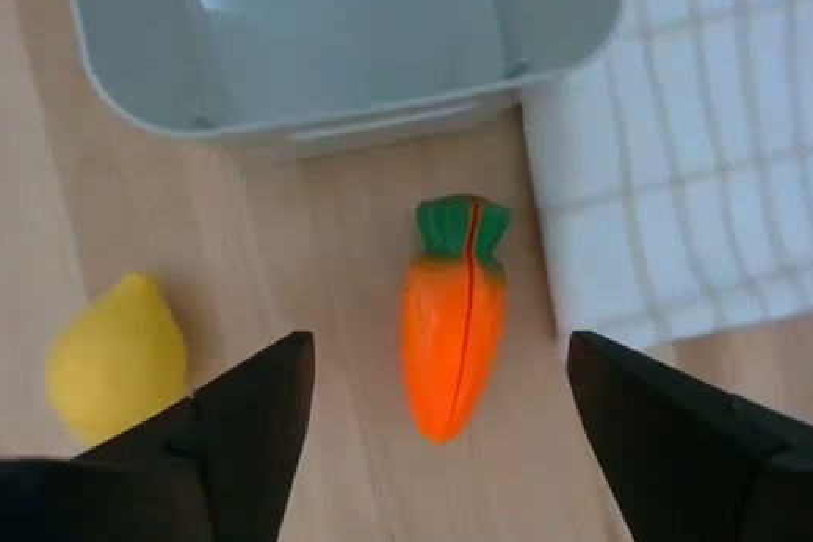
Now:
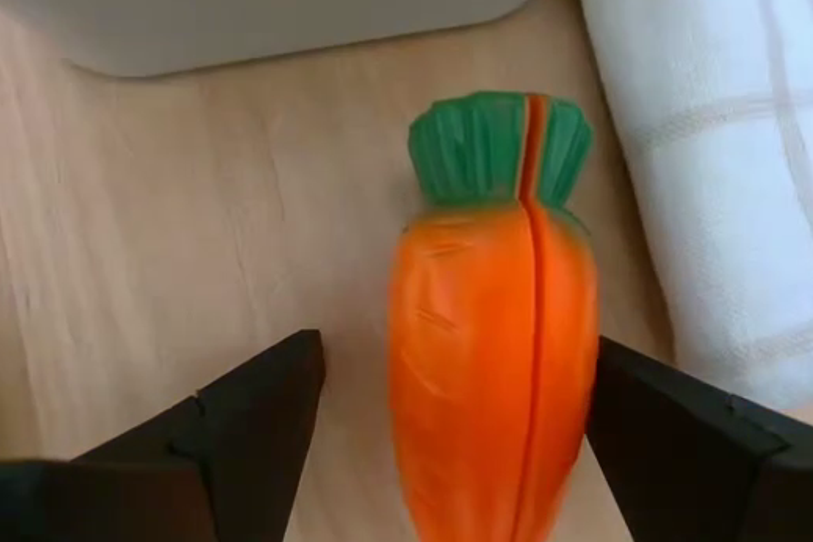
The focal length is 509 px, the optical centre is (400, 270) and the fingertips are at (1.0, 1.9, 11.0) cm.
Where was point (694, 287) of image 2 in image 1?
[563, 293]
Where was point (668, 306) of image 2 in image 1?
[551, 301]
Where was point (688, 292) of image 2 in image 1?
[560, 295]
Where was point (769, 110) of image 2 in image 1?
[617, 198]
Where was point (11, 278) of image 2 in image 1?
[208, 274]
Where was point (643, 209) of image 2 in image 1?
[544, 248]
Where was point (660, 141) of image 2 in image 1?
[552, 216]
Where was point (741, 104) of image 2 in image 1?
[598, 198]
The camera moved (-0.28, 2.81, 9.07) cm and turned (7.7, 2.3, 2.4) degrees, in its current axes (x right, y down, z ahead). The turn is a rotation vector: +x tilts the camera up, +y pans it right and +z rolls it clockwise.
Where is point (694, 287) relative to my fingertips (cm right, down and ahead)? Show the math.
Same point in image 1: (563, 293)
Lens distortion: small
Corrected for the turn = (563, 293) rotated by (-7.7, -2.3, -2.4) degrees = (545, 355)
Disparity in x = 545 - 694 = -149 px
Pixels from centre = 545 - 400 = 145 px
Depth = (focal length * move right - pixels from centre * move ahead) / disparity = (509 * (-0.28) - 145 * 9.07) / (-149) = (-142.52 - 1315.15) / (-149) = -1457.67 / (-149) = 9.8 cm
Right of the camera = (x - centre x) * depth / focal length = (694 - 400) * 9.8 / 509 = 5.7 cm
Down from the camera = (y - centre y) * depth / focal length = (287 - 270) * 9.8 / 509 = 0.3 cm
Offset = (right, down, depth) - fingertips = (5.7, 0.3, 9.8) - (1.0, 1.9, 11.0) = (4.7, -1.6, -1.2) cm
Would closing now pinch that exact spot? no
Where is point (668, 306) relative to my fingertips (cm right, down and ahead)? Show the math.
Same point in image 1: (551, 301)
Lens distortion: small
Corrected for the turn = (551, 301) rotated by (-7.7, -2.3, -2.4) degrees = (534, 364)
Disparity in x = 534 - 668 = -134 px
Pixels from centre = 534 - 400 = 134 px
Depth = (focal length * move right - pixels from centre * move ahead) / disparity = (509 * (-0.28) - 134 * 9.07) / (-134) = (-142.52 - 1215.38) / (-134) = -1357.9 / (-134) = 10.1 cm
Right of the camera = (x - centre x) * depth / focal length = (668 - 400) * 10.1 / 509 = 5.3 cm
Down from the camera = (y - centre y) * depth / focal length = (306 - 270) * 10.1 / 509 = 0.7 cm
Offset = (right, down, depth) - fingertips = (5.3, 0.7, 10.1) - (1.0, 1.9, 11.0) = (4.3, -1.2, -0.9) cm
Would closing now pinch that exact spot? maybe
